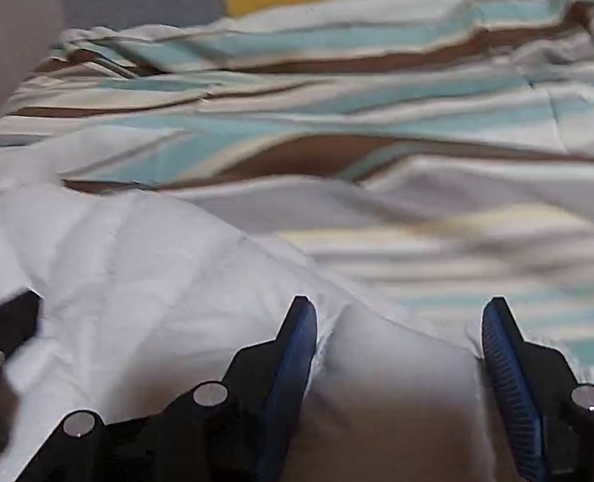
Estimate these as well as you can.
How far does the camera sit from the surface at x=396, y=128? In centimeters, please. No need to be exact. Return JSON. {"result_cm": 43}
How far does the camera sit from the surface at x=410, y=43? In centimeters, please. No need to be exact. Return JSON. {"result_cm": 69}
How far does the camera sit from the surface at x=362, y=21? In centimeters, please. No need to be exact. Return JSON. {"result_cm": 71}
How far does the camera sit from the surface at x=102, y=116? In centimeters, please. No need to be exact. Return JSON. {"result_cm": 57}
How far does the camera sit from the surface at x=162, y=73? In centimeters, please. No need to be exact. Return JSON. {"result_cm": 75}
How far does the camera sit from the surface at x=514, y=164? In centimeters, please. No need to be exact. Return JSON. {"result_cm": 28}
